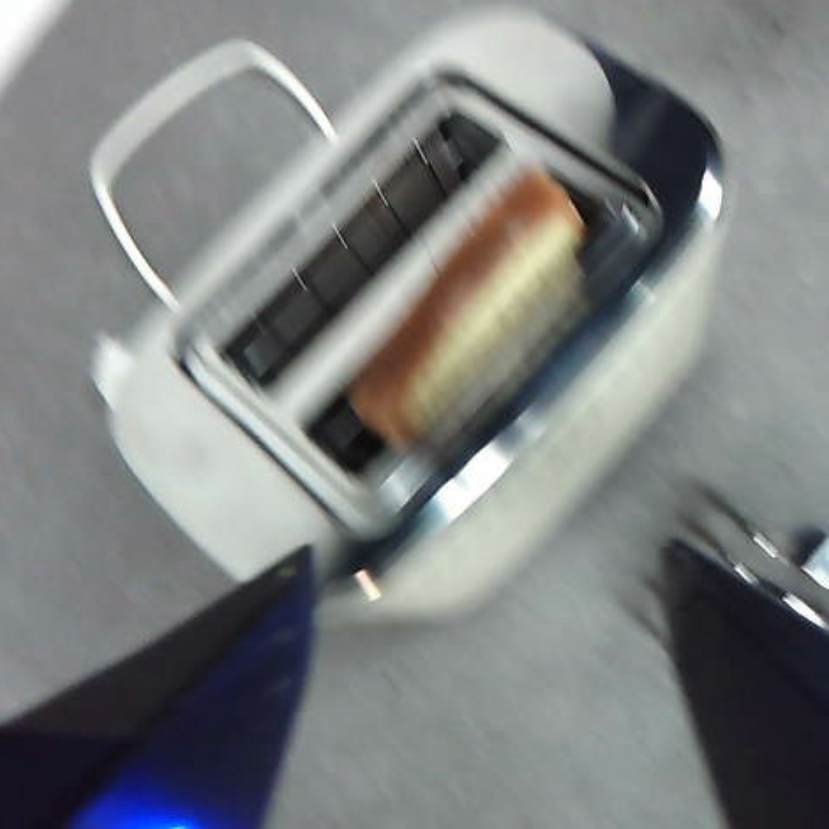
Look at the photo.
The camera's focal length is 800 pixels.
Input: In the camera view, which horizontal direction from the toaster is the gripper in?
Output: Right.
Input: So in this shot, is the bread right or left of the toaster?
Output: Right.
